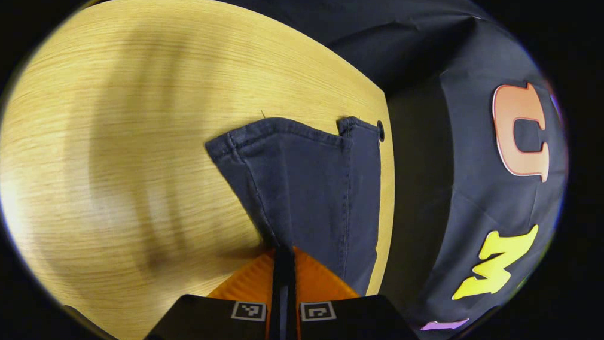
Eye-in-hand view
Query: Where along the depth axis is pixel <417, 99>, counting from the camera, in mm?
Result: It's roughly 461 millimetres from the lens.
Query: What depth would a depth sensor at the camera report for pixel <358, 127>, in mm?
Result: Estimated at 297 millimetres.
Query: Pixel <203, 69> and pixel <422, 253>: which of them is farther from the lens?
Result: Pixel <422, 253> is the more distant one.
Query: How much distance lies between pixel <358, 127> and pixel <387, 61>, point to point, in mm?
Result: About 435 millimetres.
Query: Note to self: check how much farther pixel <387, 61> is from the camera than pixel <290, 41>. (Unit: mm)
Result: Approximately 317 millimetres.
Query: Please tell me the depth of pixel <406, 285> as seen from the camera. (Unit: mm)
Result: Roughly 511 millimetres from the viewpoint.
